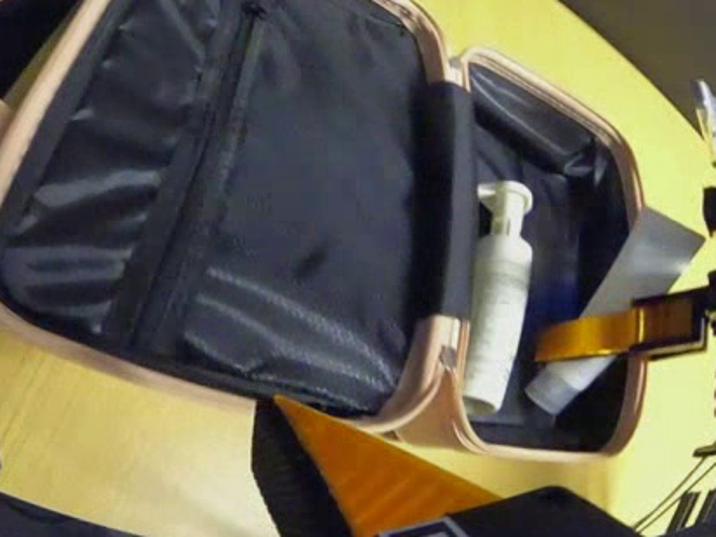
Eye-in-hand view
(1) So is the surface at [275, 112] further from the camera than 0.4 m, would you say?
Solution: No
